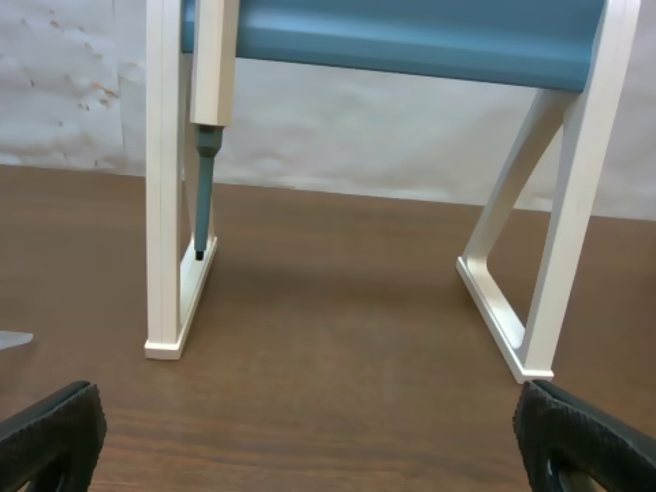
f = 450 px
Range to the surface at (257, 330)? Roughly is fine.
=> roughly 367 millimetres
Range to the surface at (529, 44)? Roughly is fine.
=> roughly 282 millimetres
Range to the surface at (85, 67)? Roughly is fine.
=> roughly 546 millimetres
Range to the surface at (407, 194)? Roughly is fine.
=> roughly 645 millimetres
Range to the surface at (15, 377)? Roughly is fine.
=> roughly 294 millimetres
Range to the surface at (75, 242)? Roughly is fine.
=> roughly 448 millimetres
How far from the camera would you say the surface at (448, 81) is? Roughly is fine.
=> roughly 579 millimetres
Find the real distance, not the image one, between the surface at (448, 81) and the surface at (529, 44). Roughly is fine.
=> roughly 311 millimetres
